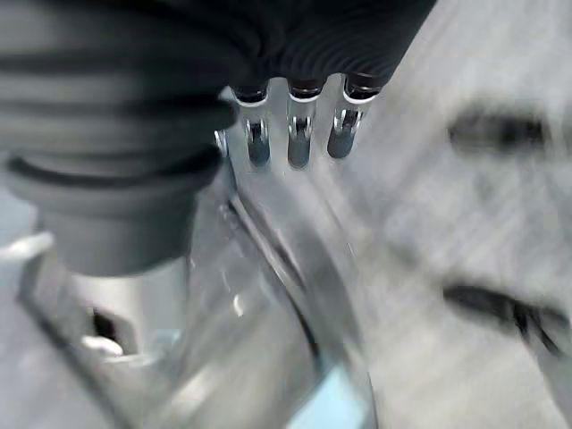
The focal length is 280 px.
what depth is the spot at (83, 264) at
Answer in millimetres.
80 mm
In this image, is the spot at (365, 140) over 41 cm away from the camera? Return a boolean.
true
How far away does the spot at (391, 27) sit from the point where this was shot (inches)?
2.4 in
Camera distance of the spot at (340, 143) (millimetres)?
180 mm
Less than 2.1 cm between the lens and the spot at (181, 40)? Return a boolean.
false
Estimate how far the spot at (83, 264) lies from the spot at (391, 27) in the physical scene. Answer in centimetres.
9.8 cm
